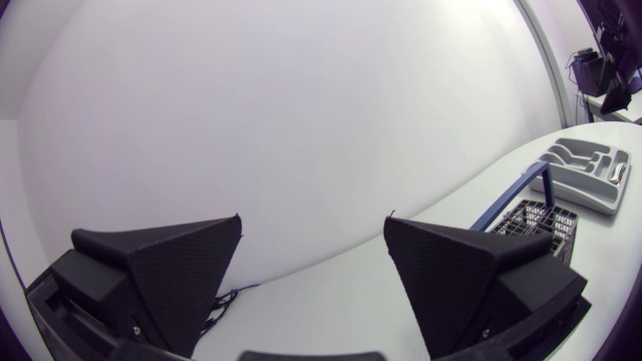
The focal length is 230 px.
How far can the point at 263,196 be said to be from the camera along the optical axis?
0.712 m

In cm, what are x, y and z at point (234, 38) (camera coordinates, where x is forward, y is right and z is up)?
(63.6, -25.4, 41.0)

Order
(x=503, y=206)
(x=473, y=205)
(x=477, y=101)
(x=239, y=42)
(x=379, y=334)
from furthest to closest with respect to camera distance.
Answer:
(x=477, y=101) → (x=239, y=42) → (x=473, y=205) → (x=379, y=334) → (x=503, y=206)

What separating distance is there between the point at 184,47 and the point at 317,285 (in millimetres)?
886

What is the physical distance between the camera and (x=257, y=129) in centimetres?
69.2

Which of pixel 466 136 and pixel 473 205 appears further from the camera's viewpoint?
pixel 466 136

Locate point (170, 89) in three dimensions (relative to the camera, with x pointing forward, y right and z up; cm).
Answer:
(66.1, -49.9, 26.0)

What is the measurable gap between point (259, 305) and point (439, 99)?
92.6 cm

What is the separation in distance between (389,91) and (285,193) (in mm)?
475

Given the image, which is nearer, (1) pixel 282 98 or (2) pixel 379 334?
(2) pixel 379 334

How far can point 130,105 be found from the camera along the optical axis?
0.659 m

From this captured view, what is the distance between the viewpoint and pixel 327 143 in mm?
703

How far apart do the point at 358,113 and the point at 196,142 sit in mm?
541

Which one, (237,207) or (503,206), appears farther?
(237,207)

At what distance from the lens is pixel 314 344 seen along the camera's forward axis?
0.372 meters

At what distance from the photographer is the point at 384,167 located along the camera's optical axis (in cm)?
71.7

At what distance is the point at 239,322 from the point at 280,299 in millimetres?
152

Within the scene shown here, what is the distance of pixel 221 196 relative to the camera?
27.85 inches

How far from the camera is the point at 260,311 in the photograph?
567mm

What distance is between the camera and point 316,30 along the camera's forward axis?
660mm

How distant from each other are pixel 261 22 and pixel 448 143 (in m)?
0.773

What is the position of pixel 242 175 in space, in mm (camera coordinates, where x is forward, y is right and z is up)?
(703, -222, -40)

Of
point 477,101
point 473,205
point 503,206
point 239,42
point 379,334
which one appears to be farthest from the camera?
point 477,101
